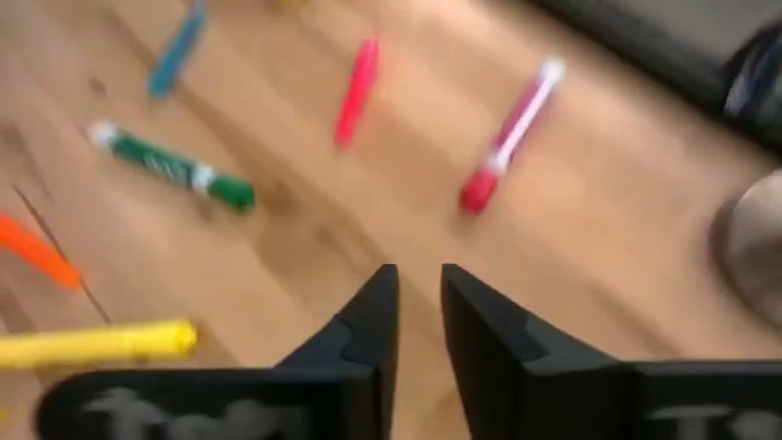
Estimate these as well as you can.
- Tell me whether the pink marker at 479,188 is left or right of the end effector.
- Right for the pink marker at 479,188.
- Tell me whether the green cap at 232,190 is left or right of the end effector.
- Left for the green cap at 232,190.
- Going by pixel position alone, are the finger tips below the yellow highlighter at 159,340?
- No.
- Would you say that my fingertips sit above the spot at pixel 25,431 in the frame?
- Yes.
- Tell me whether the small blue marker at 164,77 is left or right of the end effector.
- Left for the small blue marker at 164,77.
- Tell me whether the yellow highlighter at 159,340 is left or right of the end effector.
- Left for the yellow highlighter at 159,340.
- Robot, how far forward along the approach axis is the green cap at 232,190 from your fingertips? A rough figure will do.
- 13cm or so.
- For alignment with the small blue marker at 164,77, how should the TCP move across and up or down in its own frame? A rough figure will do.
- Move the gripper 17cm to the left and 5cm up.
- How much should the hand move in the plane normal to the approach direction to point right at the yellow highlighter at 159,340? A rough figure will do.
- Shift 13cm to the left and 8cm down.
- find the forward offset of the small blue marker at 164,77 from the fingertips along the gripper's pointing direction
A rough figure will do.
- Still 21cm.
